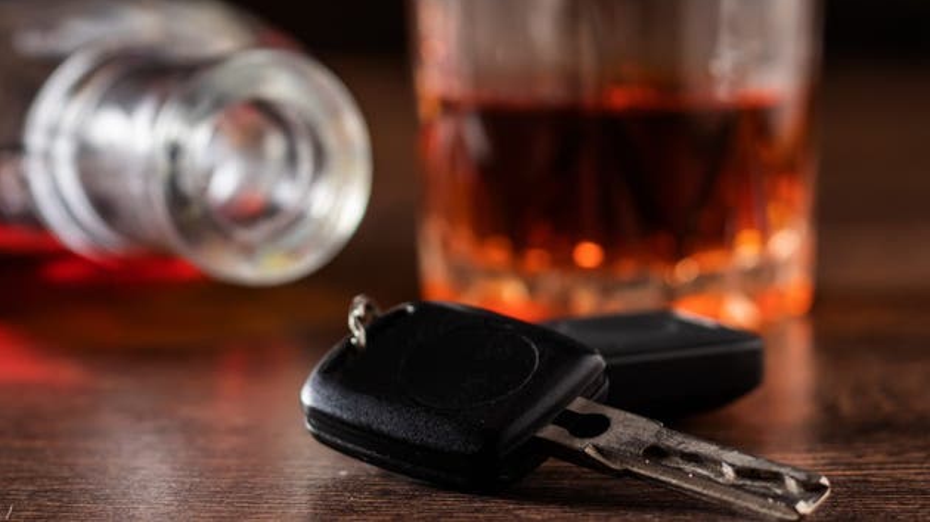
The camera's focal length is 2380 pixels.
The bottle neck located at [201, 159] is approximately 1.3 in in width.
The overall length of the glass base located at [631, 286] works out to 2.7 in.
Along its longest axis, the amber liquid in glass located at [617, 204] measures 2.6 in.
Seen from the camera, of the car key located at [510, 410] and the bottle neck located at [201, 159] the further one is the bottle neck.
The depth at the glass base located at [631, 286] is 16.2 in.
